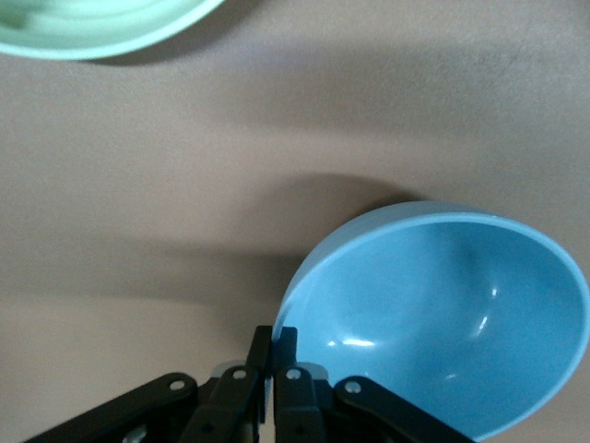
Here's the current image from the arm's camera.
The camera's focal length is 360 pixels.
Comparing the point at (412, 285) and the point at (522, 228), the more distant object is the point at (412, 285).
The photo places the point at (293, 429) at a depth of 86 millimeters.
From the viewpoint of this photo, the point at (90, 319) is 209 millimeters away.
The distance from the camera to the point at (420, 342) comes out to 205 millimeters.
Checking the point at (83, 15) against the point at (57, 227), the farther from the camera turns out to be the point at (57, 227).
Going straight from the point at (83, 15) to the point at (522, 228) covers 180 millimeters.
